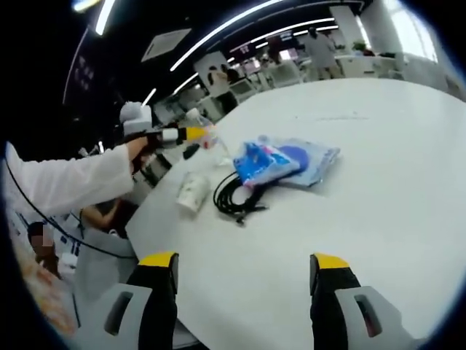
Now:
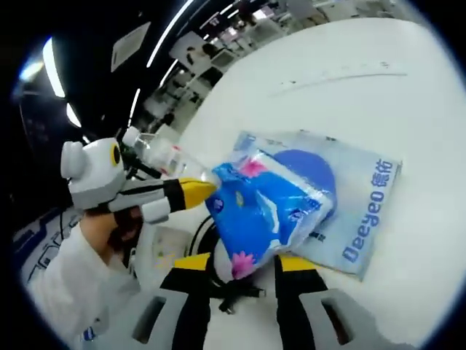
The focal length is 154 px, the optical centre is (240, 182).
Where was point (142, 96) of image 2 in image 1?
[155, 97]
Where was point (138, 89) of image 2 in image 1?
[154, 89]
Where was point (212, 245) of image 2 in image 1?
[231, 190]
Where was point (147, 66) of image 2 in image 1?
[170, 70]
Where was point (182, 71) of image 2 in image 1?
[198, 86]
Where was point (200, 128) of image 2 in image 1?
[220, 134]
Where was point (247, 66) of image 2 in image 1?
[265, 100]
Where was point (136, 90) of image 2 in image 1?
[152, 89]
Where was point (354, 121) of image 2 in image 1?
[323, 138]
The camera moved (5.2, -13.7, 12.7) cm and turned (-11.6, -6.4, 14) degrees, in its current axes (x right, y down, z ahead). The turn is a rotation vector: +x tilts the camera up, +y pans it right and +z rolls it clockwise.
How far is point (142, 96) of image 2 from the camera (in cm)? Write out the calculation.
In image 1: (155, 97)
Lens distortion: too large to triangulate
Depth ≈ 356.8 cm
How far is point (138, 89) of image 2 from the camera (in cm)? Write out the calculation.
In image 1: (154, 89)
Lens distortion: too large to triangulate
Depth ≈ 337.9 cm
